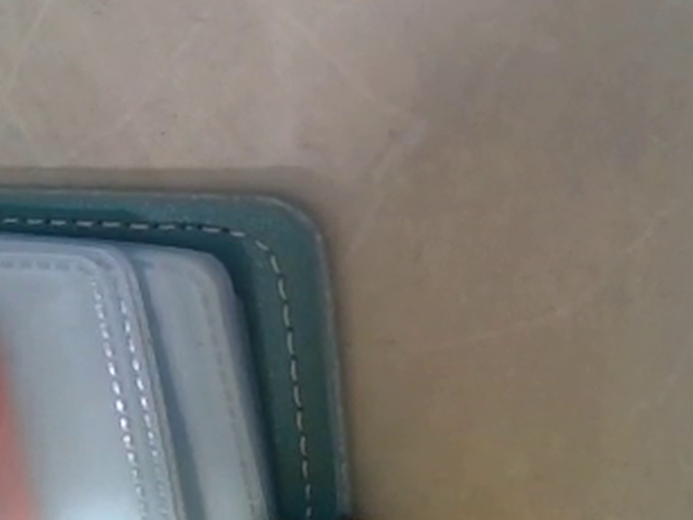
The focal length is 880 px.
farther from camera: the surface at (57,458) than the surface at (660,200)? Write 1 for yes and 0 for no.

1

The surface at (395,265) is how far from the camera?

Somewhere near 8.0 cm.

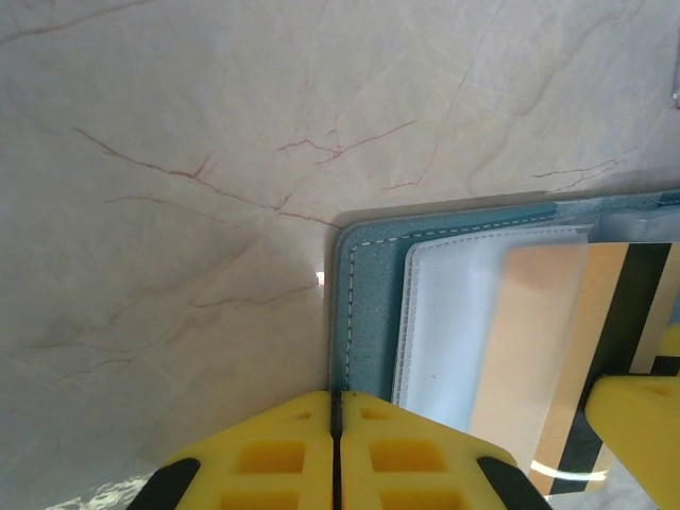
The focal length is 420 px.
farther from camera: the surface at (532,464) than the surface at (570,232)? Write 1 for yes and 0 for no.

1

The surface at (431,152) is how far from the camera?

Somewhere near 8.2 cm.

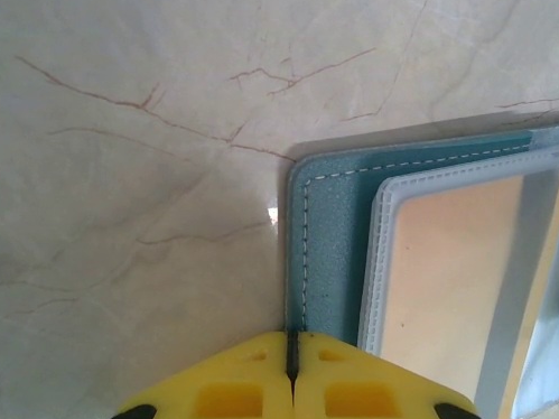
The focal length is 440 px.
farther from camera: the surface at (98,240) than the surface at (504,66)? Write 1 for yes and 0 for no.

0

The surface at (230,272) is how far from the camera?

Somewhere near 8.2 cm.

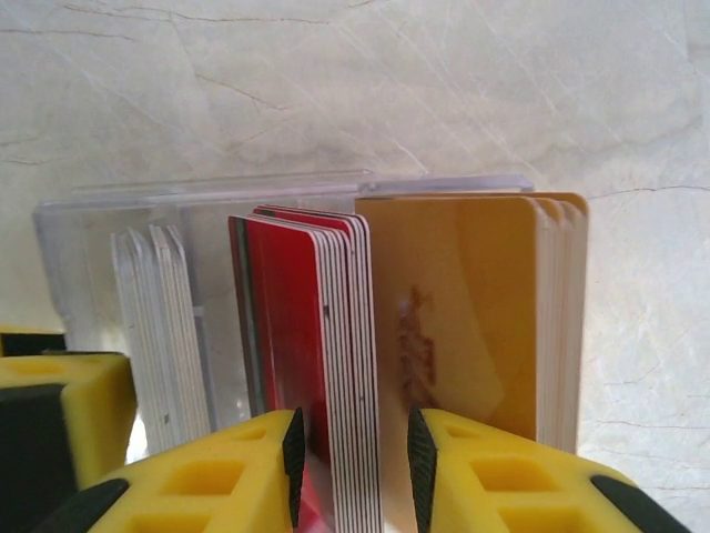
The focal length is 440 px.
The surface at (608,229) is how far from the camera?

Somewhere near 14.9 cm.

